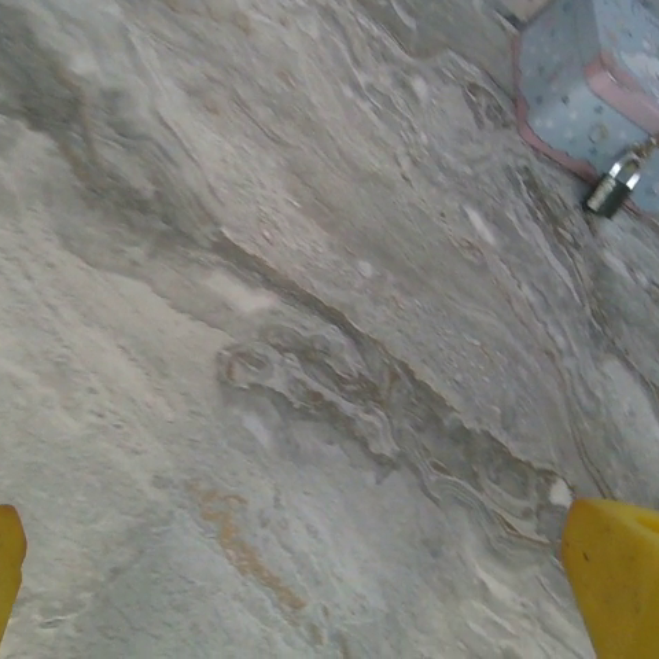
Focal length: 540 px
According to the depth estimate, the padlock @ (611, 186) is 0.426 metres from the camera.
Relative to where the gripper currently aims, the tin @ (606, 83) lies 0.222 metres to the right and 0.067 metres up.
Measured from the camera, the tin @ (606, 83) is 0.374 metres away.
